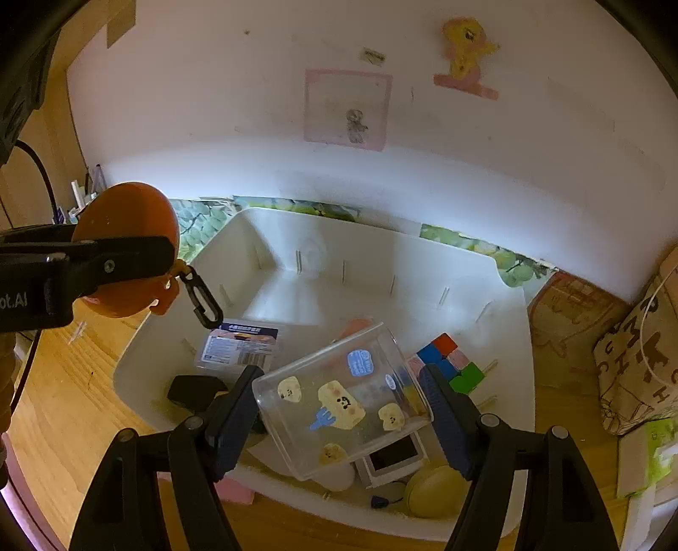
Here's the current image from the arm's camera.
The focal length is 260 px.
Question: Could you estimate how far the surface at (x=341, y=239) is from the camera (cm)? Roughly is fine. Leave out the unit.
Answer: 27

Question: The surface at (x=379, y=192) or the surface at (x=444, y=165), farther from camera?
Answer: surface at (x=379, y=192)

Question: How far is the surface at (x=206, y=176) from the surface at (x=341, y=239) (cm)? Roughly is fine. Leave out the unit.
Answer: 18

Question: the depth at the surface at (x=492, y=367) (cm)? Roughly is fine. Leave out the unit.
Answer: 22

